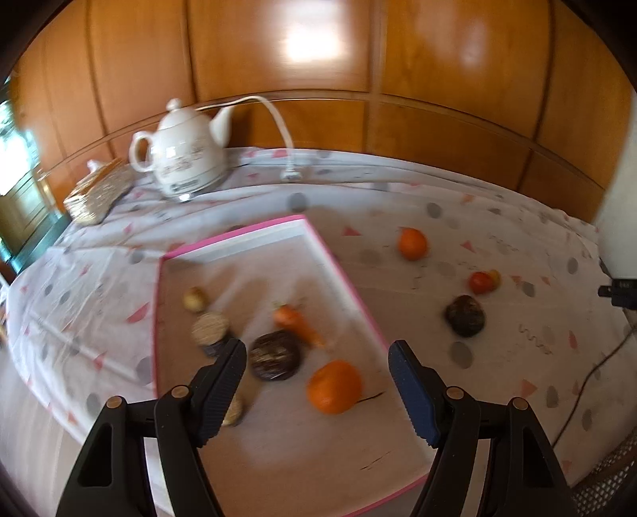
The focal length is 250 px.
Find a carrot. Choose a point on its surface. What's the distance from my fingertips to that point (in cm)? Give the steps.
Where the fingertips would meet: at (316, 340), depth ~ 13.1 cm
Carrot: at (288, 318), depth ~ 21.0 cm
Forward = object depth - fingertip depth = 21.0 - 13.1 = 7.9 cm
Right of the fingertips ~ -2.4 cm
Down from the fingertips ~ 0.2 cm
Distance = sqrt(forward**2 + right**2 + down**2) = sqrt(7.9**2 + (-2.4)**2 + 0.2**2) = 8.3 cm
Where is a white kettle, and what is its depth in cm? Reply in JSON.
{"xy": [189, 162], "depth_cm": 35.6}
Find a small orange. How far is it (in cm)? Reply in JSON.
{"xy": [335, 386], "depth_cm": 15.5}
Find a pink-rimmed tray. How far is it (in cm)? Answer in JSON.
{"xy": [290, 458], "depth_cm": 14.7}
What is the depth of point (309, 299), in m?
0.246
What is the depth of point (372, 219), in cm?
34.8
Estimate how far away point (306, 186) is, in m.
0.353
